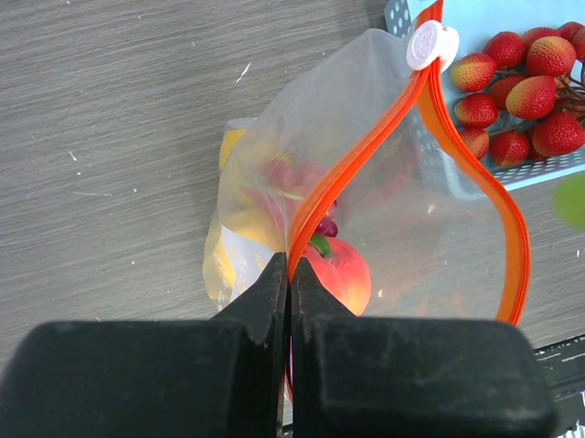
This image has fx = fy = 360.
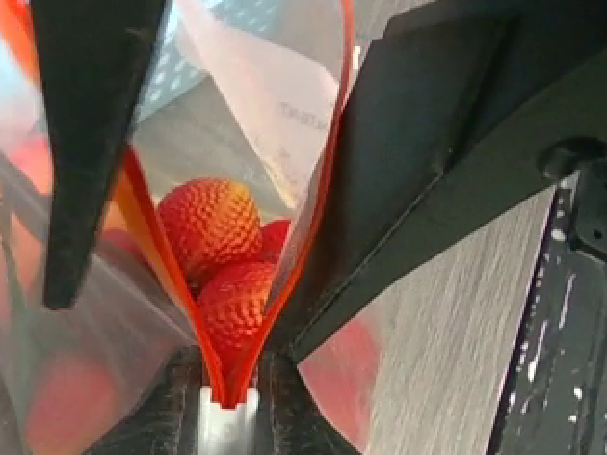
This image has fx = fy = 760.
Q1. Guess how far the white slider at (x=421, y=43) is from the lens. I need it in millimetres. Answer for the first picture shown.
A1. 118 mm.

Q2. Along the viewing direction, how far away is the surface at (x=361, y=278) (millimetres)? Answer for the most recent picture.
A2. 131 mm.

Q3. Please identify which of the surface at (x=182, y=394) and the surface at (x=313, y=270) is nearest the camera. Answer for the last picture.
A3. The surface at (x=182, y=394).

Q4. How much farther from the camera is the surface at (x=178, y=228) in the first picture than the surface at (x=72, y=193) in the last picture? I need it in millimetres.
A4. 244 mm.

